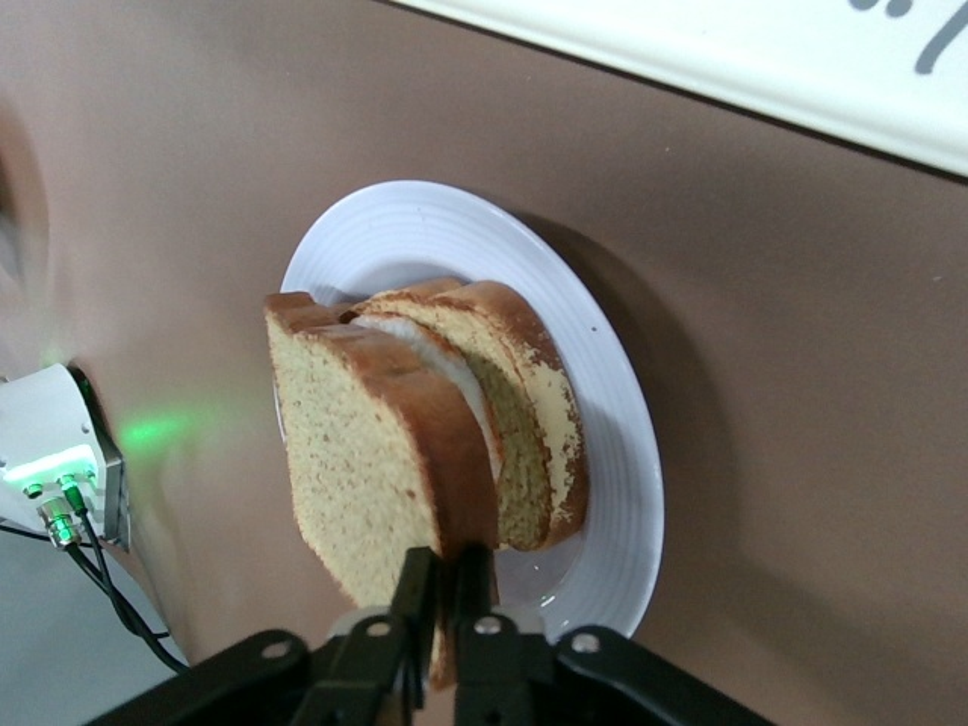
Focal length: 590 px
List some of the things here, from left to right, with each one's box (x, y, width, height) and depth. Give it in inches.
white electronic device: [0, 365, 129, 183]; 24.1 in
white plate: [281, 182, 383, 456]; 9.4 in

